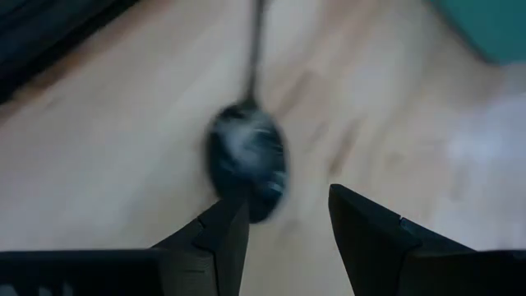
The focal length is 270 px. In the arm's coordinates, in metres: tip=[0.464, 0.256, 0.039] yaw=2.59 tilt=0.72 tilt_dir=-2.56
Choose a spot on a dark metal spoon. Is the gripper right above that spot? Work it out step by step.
Dark metal spoon: pixel (245, 149)
Going straight down, the gripper lands at: (266, 203)
Error right in the image ~ -0.012 m
Error up in the image ~ 0.027 m
Image right, in the arm's axes = (cos(yaw), sin(yaw)) = (cos(2.59), sin(2.59)) = (-0.852, 0.524)
Image up, in the arm's axes = (-sin(yaw), cos(yaw)) = (-0.524, -0.852)
Move = error right * image right + error up * image up = -0.012 * (-0.852, 0.524) + 0.027 * (-0.524, -0.852) = (-0.004, -0.029) m
New position = tip + move = (0.464, 0.256) + (-0.004, -0.029) = (0.460, 0.227) m
Distance to move = sqrt((-0.004)**2 + (-0.029)**2) = 0.029 m
Lined up (within 0.02 m)? 0.029 >= 0.02, so no
